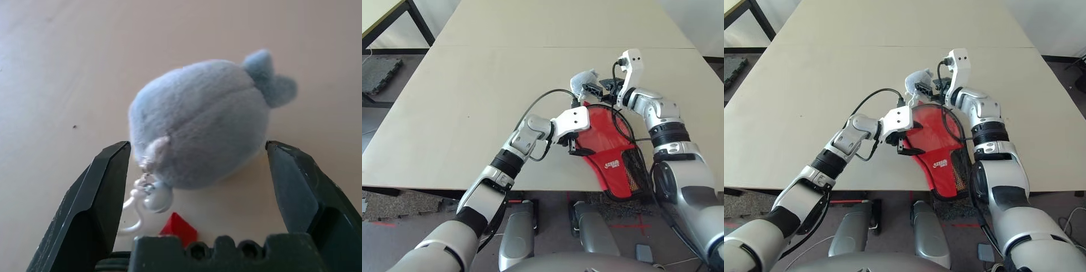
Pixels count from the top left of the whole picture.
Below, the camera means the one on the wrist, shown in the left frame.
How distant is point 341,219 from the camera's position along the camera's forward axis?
0.072m

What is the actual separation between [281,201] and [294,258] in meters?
0.049

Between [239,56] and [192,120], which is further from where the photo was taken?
[239,56]

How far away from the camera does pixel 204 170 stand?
0.121 metres

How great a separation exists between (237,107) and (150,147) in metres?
0.047

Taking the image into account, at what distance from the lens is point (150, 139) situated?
0.121 meters

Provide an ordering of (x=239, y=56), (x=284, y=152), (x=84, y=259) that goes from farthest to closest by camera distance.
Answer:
(x=239, y=56)
(x=284, y=152)
(x=84, y=259)

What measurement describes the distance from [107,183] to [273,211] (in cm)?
10.8

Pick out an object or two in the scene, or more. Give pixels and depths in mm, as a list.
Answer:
- grey plush (201, 123): 114 mm

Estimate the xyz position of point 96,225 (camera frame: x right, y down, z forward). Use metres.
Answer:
(-0.028, 0.030, 0.078)

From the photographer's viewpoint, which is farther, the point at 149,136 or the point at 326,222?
the point at 149,136

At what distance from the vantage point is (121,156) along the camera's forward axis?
0.352 feet

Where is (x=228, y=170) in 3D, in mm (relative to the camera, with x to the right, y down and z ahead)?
(25, 18, 127)

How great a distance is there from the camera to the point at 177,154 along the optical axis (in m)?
0.116

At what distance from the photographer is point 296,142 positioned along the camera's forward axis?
0.167 meters

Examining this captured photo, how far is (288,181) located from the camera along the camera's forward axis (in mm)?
98

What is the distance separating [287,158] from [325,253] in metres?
0.038

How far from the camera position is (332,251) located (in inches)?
2.93
